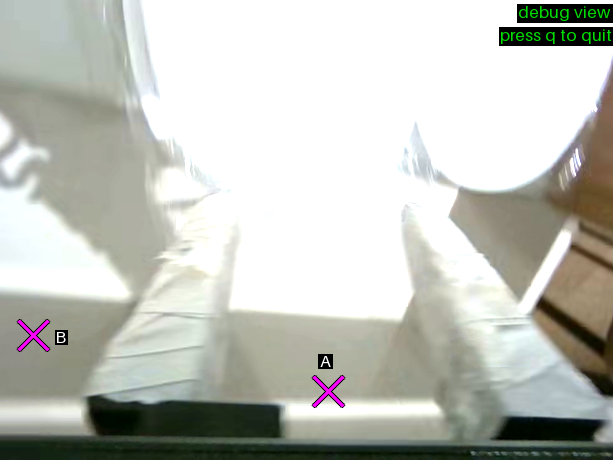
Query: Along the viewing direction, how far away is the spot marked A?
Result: 46.5 cm
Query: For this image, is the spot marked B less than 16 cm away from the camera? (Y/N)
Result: N
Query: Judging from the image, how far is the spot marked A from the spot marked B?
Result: 31.5 cm
